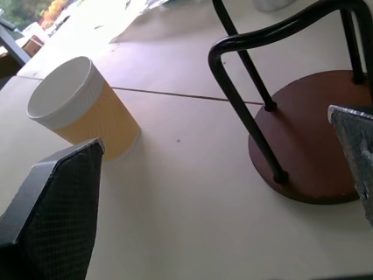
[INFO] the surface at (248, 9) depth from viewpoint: 38.6 cm
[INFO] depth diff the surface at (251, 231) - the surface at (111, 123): -10.7 cm
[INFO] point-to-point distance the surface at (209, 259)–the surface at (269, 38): 13.3 cm
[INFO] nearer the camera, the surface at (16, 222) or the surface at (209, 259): The surface at (16, 222)
